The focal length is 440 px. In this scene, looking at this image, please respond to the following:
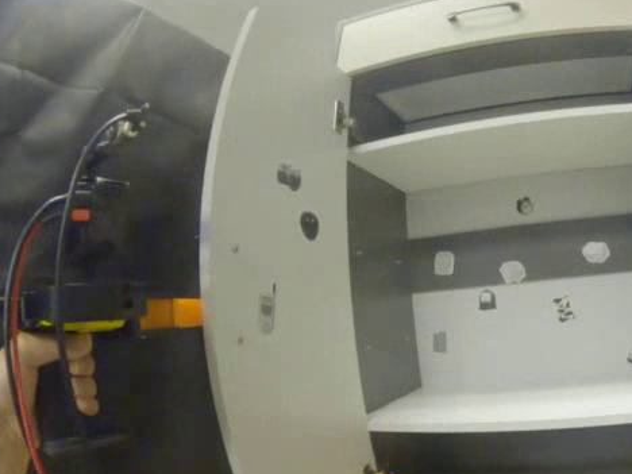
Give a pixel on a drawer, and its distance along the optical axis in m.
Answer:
(485, 15), 0.565 m

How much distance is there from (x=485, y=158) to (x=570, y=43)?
25.2 cm

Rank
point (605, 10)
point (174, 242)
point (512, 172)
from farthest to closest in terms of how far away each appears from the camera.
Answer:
point (174, 242) → point (512, 172) → point (605, 10)

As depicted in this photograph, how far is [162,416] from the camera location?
2.530 feet

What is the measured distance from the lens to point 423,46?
594 mm

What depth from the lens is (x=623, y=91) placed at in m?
0.608

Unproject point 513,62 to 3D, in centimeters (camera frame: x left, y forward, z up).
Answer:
(-27.3, 59.3, 32.5)

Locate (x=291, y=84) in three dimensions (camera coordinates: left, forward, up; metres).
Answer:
(0.052, 0.550, 0.223)

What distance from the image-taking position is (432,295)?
81.5 cm

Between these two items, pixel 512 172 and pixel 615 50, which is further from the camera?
pixel 512 172

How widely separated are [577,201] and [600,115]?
0.285 m

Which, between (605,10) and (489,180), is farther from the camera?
(489,180)

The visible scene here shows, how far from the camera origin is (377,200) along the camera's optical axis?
75.0 cm

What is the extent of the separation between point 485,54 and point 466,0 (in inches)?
5.06

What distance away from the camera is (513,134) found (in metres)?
0.548

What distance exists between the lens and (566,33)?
0.496 m

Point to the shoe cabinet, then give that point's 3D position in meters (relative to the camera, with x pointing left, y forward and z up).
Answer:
[519, 257], at (-0.372, 0.736, -0.038)

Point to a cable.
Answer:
(26, 405)

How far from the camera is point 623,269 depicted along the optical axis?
61.3 centimetres

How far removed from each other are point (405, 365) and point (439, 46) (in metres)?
0.608
